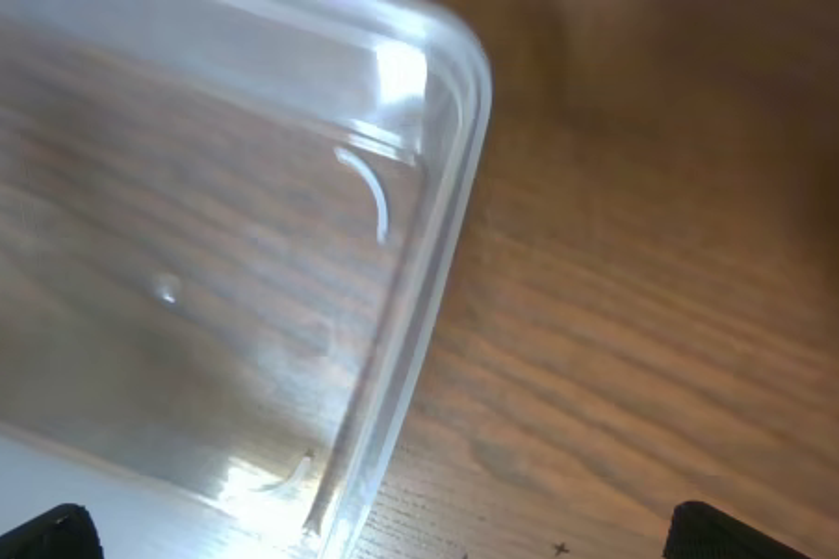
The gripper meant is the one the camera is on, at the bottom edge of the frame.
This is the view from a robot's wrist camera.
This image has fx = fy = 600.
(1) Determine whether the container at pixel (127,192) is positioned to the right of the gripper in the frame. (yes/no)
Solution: No.
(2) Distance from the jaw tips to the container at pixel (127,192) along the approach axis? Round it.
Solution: Around 17 centimetres forward.
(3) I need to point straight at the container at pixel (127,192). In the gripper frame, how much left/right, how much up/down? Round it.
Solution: Go 10 centimetres left and 2 centimetres up.
